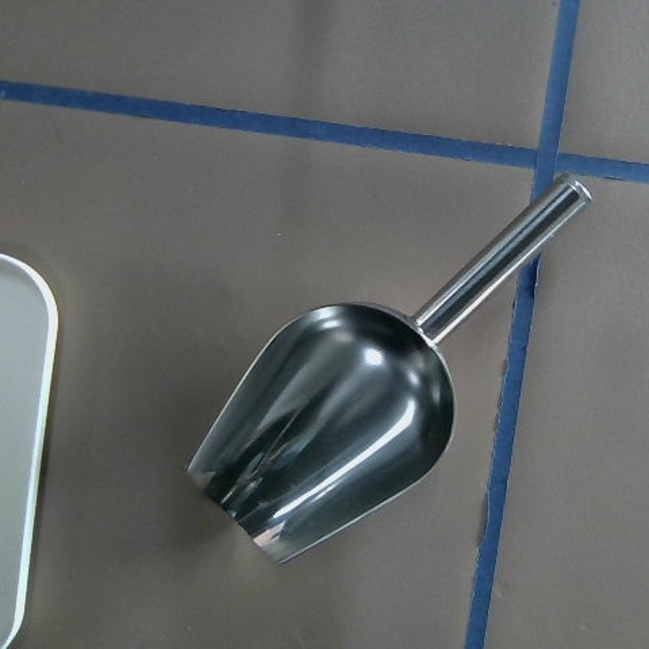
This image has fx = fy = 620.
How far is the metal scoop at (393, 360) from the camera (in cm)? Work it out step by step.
Actual size ≈ 23.4 cm
Edge pixels: (236, 518), (574, 180)
Size in the image = √((574 - 236)² + (518 - 180)²) = 478 px
Depth = focal length · actual size / size in the image = 620 · 23.4 / 478 = 30.4 cm
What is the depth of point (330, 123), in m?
0.327
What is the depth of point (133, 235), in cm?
33.2
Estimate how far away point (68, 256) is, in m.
0.333
